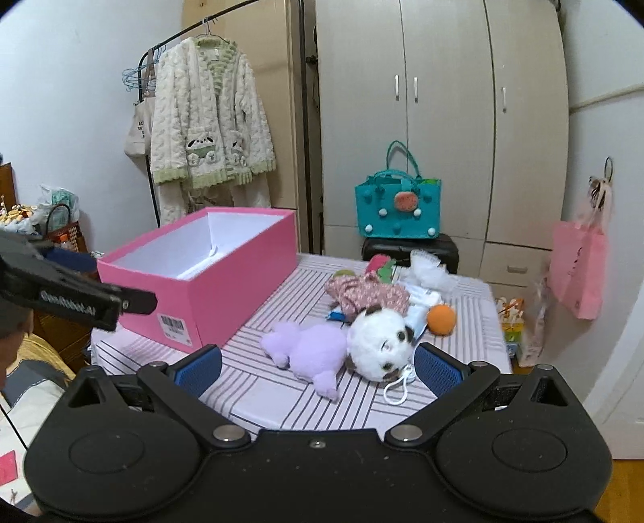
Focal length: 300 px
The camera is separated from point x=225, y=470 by 1.8 in.
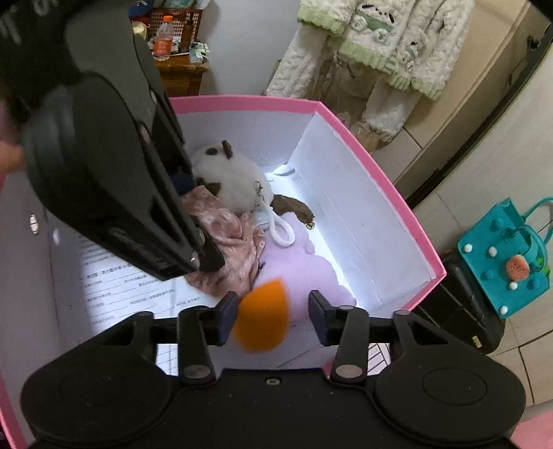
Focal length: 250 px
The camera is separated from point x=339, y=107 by 42.3 in.
